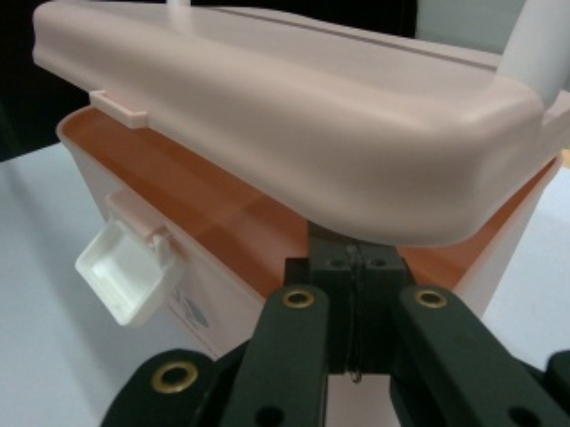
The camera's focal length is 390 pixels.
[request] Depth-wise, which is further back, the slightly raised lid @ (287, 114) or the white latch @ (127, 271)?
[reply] The white latch.
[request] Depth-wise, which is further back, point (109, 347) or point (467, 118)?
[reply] Point (109, 347).
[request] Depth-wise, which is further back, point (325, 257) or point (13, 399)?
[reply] Point (13, 399).
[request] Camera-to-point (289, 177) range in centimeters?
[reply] 8.2 cm.
